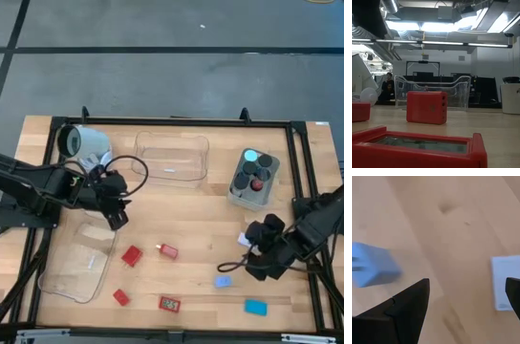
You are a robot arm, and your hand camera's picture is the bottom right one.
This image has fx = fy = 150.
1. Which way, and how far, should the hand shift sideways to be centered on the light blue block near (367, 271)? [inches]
left: 4.0
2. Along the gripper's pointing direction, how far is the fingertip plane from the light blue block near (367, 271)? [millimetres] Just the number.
45
